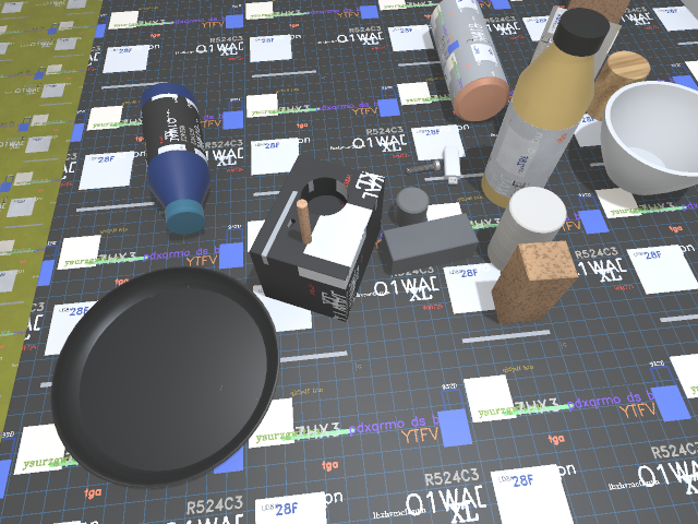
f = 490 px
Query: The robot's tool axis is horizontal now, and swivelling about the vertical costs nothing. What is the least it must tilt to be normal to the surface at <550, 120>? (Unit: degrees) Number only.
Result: 0
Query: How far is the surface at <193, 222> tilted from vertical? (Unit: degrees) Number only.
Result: 0
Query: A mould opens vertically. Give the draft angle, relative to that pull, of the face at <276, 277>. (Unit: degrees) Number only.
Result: 0
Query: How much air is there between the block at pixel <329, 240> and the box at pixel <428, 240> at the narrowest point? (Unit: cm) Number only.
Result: 0.6
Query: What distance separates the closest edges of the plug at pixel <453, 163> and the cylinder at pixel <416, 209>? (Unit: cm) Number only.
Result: 3.7
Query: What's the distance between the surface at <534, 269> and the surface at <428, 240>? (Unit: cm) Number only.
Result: 9.3
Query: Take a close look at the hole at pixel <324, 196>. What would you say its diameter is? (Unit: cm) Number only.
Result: 3.4
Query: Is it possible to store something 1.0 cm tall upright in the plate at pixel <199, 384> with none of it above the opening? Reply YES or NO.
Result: YES
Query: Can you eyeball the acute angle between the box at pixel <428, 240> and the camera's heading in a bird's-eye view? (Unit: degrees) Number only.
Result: 76
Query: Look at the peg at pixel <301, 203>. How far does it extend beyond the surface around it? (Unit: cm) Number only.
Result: 4.2
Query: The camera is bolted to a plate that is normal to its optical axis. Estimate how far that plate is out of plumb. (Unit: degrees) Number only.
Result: 61
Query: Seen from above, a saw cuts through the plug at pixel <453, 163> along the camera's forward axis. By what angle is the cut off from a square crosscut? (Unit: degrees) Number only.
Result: 87
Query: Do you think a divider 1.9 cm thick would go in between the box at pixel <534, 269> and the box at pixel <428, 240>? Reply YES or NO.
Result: YES
